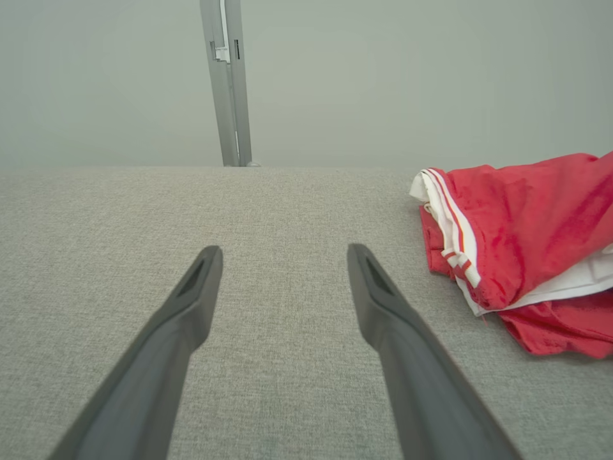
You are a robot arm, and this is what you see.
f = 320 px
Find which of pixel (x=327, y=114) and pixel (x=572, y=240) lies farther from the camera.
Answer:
pixel (x=327, y=114)
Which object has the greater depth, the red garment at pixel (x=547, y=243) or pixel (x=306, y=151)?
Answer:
pixel (x=306, y=151)
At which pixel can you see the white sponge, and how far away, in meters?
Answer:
not in the image
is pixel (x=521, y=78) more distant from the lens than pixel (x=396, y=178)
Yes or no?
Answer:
yes
